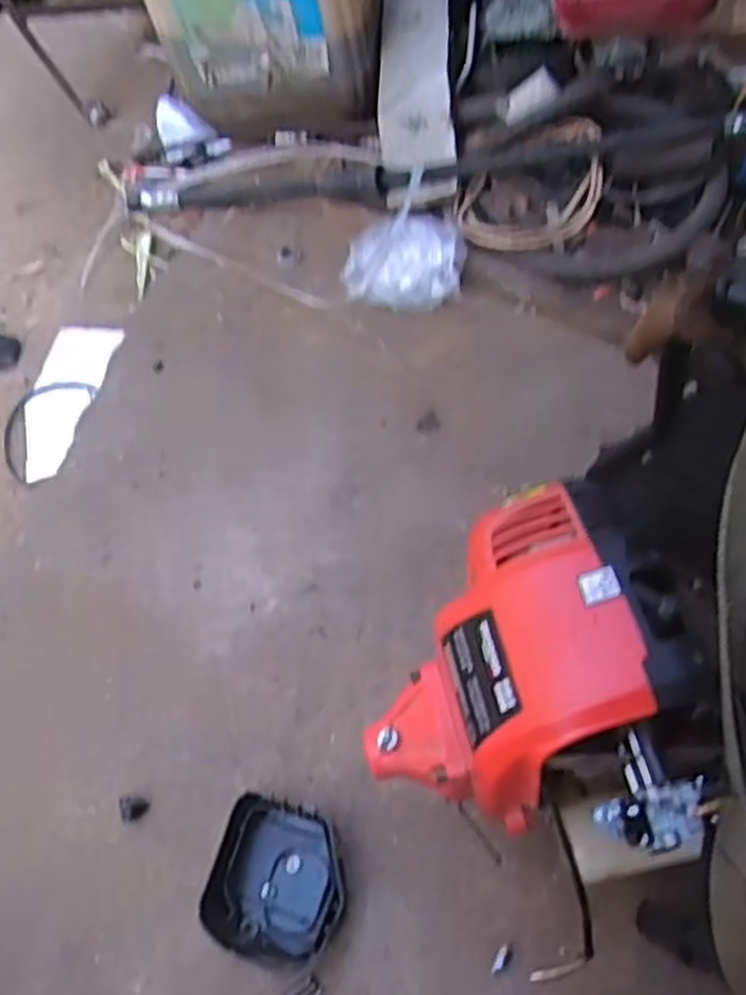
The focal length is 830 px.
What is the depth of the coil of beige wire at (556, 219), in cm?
99.8
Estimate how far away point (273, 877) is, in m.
0.668
